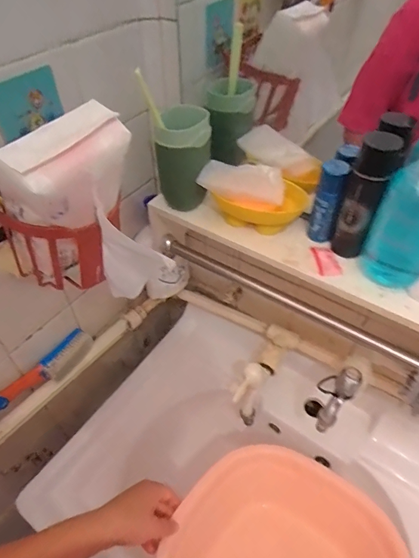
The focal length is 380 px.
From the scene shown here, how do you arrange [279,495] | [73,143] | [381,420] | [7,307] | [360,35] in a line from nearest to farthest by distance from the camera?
1. [73,143]
2. [7,307]
3. [279,495]
4. [381,420]
5. [360,35]

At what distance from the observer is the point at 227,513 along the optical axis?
55.8 cm

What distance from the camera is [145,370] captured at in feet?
2.349

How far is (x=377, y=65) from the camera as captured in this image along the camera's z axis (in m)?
0.857

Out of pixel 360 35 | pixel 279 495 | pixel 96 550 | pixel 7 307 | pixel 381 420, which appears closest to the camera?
pixel 96 550

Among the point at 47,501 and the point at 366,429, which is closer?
the point at 47,501

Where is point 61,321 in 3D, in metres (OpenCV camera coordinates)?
(-0.229, 0.067, 0.586)

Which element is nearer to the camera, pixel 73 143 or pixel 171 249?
pixel 73 143

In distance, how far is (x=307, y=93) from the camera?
642 millimetres

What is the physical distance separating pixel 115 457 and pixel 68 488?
0.082 m

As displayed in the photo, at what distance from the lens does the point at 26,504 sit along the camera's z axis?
56.7 cm

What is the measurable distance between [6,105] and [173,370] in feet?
1.696

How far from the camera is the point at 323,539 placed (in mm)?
523

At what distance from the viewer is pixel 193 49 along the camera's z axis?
1.844 ft

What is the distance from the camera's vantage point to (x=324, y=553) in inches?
20.29

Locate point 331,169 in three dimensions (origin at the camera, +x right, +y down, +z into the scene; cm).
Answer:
(13.3, -12.0, 42.1)

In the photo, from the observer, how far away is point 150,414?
683mm

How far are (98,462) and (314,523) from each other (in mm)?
340

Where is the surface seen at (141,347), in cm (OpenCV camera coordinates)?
(-15.7, 15.8, 87.6)

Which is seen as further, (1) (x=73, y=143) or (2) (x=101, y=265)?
(2) (x=101, y=265)

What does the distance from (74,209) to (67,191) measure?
2.6 centimetres

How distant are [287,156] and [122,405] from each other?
0.493 m

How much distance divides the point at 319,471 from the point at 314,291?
0.869 ft
